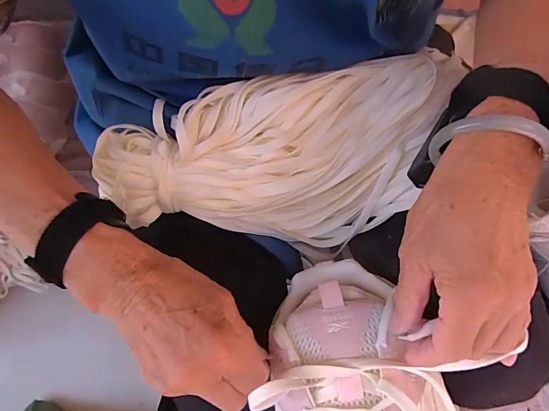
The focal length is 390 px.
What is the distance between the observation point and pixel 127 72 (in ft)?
1.02

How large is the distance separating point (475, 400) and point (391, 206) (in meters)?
0.16

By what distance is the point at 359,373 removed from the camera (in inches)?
10.15

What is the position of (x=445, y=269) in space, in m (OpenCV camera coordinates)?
(0.092, 0.034, 0.211)

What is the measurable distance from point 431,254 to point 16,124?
272mm

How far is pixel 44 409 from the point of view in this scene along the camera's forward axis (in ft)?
2.03

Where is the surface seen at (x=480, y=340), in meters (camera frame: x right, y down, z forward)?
(0.115, 0.076, 0.219)

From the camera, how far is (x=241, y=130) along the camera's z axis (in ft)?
1.04

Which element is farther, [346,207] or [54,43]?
[54,43]

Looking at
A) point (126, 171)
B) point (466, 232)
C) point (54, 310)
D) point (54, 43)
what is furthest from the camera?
point (54, 310)

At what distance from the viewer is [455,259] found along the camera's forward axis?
0.21m

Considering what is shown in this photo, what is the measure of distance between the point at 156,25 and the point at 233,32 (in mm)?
52

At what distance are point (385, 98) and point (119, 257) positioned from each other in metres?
0.24

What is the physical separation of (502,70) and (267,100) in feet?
0.53

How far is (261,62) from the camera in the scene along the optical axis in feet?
0.92

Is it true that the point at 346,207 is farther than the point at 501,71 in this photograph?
Yes

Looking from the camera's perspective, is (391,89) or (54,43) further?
(54,43)

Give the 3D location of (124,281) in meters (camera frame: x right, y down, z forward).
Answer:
(-0.091, 0.046, 0.236)

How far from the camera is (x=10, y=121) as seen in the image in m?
0.25

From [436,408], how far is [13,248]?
0.66 m

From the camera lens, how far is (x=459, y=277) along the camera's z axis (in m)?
0.20

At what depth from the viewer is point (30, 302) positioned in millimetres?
720

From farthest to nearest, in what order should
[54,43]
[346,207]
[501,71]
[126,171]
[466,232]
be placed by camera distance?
[54,43]
[346,207]
[126,171]
[501,71]
[466,232]
